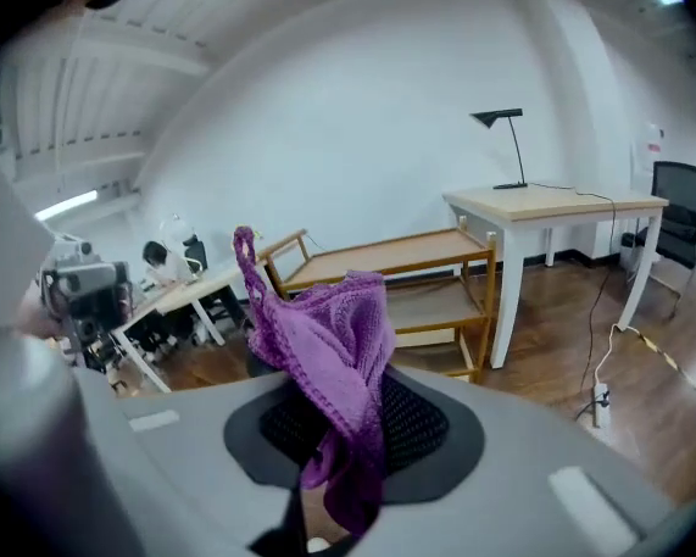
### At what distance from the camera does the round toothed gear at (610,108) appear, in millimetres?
I don't see any round toothed gear in this image.

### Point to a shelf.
(391,261)

